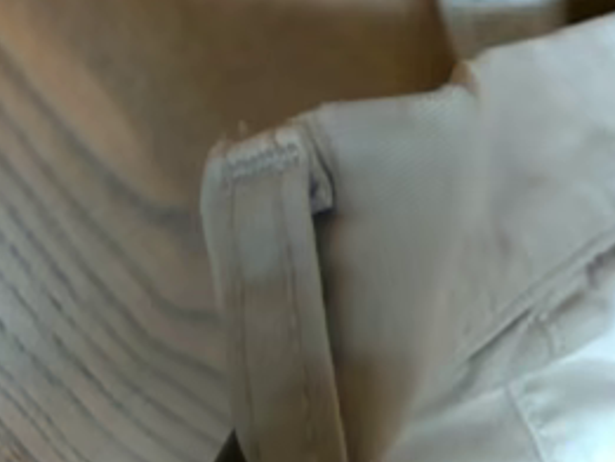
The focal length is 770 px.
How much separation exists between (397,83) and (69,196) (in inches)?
3.58

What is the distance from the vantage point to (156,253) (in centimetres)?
20.6

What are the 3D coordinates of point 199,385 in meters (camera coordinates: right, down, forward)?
(-0.030, 0.042, 0.215)

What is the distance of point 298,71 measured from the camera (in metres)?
0.197

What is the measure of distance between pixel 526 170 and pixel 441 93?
2.9cm

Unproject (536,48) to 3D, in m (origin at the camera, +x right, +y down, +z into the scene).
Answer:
(0.058, -0.047, 0.192)

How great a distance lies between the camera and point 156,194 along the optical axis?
20.2 cm

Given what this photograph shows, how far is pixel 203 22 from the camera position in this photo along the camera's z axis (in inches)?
7.61

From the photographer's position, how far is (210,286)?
8.21 inches

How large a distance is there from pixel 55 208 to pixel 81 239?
0.034ft

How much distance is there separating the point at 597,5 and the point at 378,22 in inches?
2.29

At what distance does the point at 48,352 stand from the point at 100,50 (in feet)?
0.271

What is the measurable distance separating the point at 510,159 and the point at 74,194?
0.112m

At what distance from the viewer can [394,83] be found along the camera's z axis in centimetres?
19.9

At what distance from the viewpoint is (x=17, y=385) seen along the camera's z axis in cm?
21.1

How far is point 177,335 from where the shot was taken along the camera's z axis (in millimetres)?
211

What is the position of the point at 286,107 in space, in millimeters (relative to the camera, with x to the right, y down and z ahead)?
(-6, -32, 199)

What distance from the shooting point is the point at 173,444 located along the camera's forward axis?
21.8 centimetres
